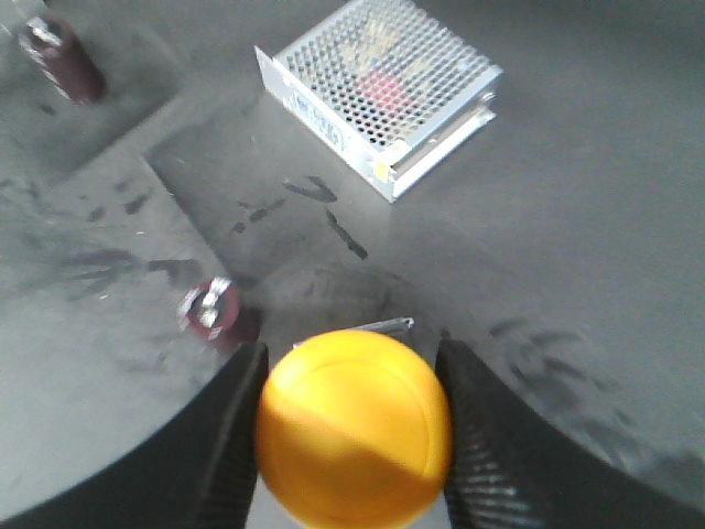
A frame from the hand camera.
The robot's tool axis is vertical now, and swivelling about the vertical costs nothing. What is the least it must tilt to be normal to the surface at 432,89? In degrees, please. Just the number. 1
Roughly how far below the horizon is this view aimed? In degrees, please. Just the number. 67
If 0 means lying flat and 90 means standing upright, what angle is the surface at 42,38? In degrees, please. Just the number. 6
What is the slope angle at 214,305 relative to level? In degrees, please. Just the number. 4
